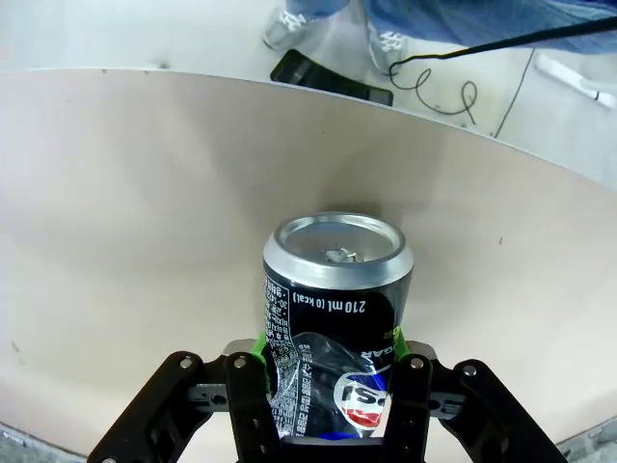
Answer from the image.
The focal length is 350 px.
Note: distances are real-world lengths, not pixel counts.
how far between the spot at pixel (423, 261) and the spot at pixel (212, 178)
10.3cm
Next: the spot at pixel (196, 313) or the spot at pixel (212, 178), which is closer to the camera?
The spot at pixel (212, 178)
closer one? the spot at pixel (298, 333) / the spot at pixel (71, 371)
The spot at pixel (298, 333)
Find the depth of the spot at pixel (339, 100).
12.6cm
